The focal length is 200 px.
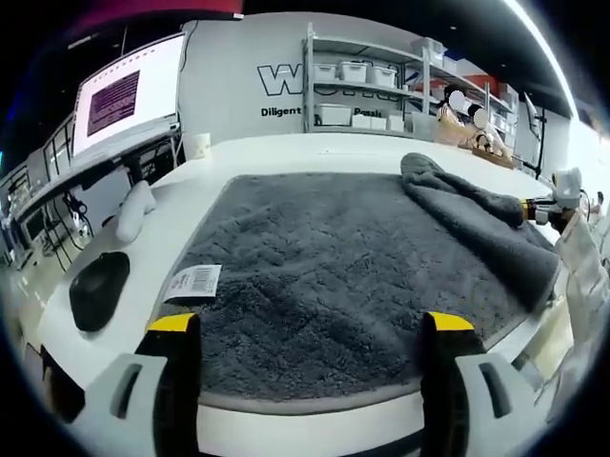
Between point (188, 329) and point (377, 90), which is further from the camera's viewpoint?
point (377, 90)

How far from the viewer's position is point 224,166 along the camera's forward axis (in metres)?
0.46

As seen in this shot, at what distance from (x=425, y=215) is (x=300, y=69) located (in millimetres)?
2861

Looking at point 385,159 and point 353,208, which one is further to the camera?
point 385,159

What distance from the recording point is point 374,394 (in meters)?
0.07

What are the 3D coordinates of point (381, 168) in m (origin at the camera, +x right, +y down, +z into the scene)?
(0.162, -0.133, 0.412)

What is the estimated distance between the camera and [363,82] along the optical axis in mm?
1774

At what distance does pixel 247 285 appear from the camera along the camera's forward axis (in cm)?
13.8

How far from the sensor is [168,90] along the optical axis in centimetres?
25.8

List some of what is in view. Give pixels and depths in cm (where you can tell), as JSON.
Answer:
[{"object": "dark grey towel", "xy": [324, 257], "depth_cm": 16.4}, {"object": "white label", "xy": [193, 283], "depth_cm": 13.3}, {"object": "white table", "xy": [285, 148]}, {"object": "white cup", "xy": [196, 144], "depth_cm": 58.7}, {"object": "monitor", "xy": [125, 94]}]

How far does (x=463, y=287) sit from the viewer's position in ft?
0.41

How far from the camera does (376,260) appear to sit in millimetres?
159

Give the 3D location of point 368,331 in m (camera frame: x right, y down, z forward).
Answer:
(0.036, 0.062, 0.105)

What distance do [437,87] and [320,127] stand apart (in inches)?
91.35

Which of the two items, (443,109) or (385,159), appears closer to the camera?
(385,159)

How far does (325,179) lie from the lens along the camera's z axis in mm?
329

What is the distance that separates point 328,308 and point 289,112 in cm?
283.5

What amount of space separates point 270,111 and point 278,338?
2.84 meters
